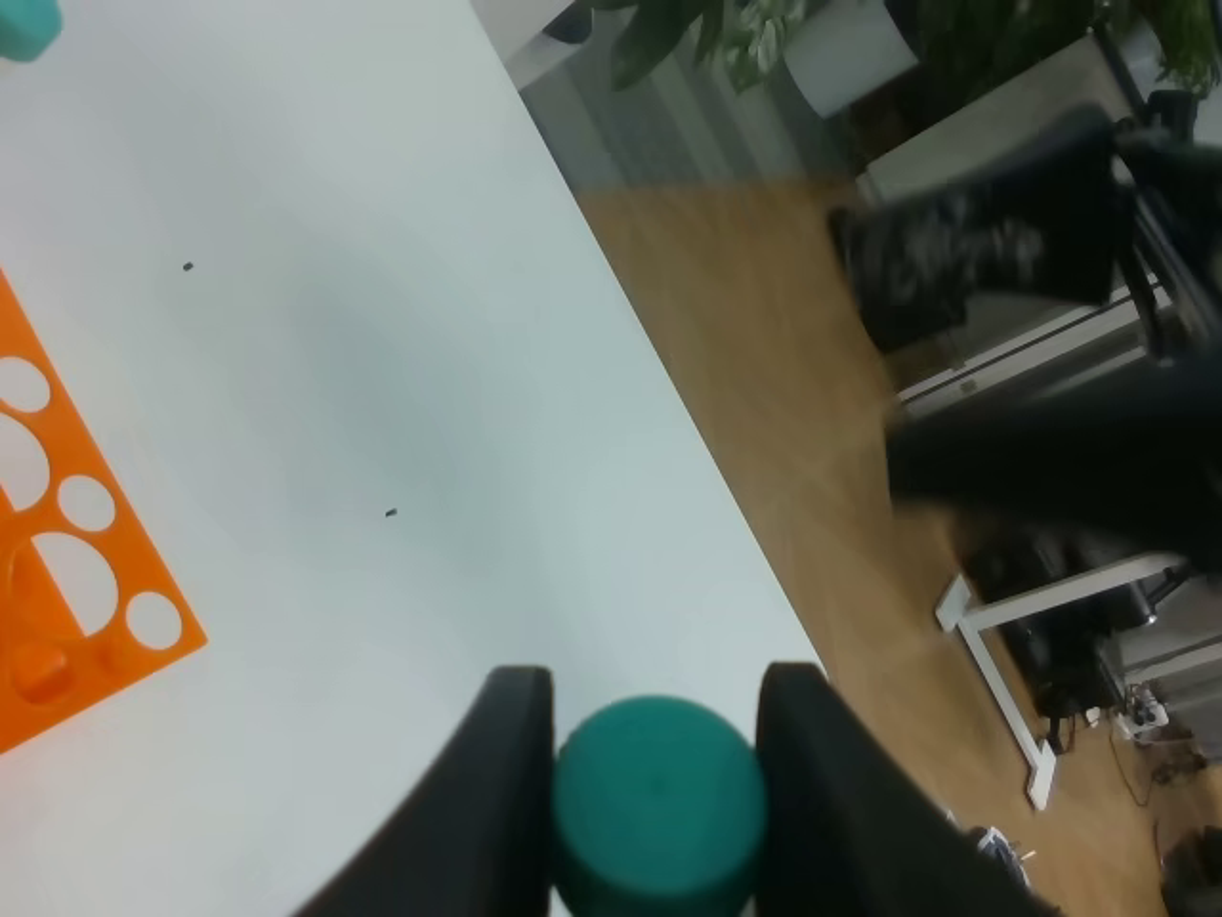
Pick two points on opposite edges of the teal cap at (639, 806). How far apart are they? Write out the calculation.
True size ≈ 1.9 cm
Edge pixels: (552, 806), (764, 806)
Apparent size = 764 − 552 = 212 px
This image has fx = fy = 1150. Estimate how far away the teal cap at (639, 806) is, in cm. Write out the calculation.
Depth = focal length × true size / apparent size = 1150 × 1.9 / 212 = 10.3 cm
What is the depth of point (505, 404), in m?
0.557
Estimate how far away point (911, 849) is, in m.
0.085
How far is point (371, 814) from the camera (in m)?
0.390
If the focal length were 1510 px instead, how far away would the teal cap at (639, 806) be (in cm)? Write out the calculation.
Depth = focal length × true size / apparent size = 1510 × 1.9 / 212 = 13.5 cm
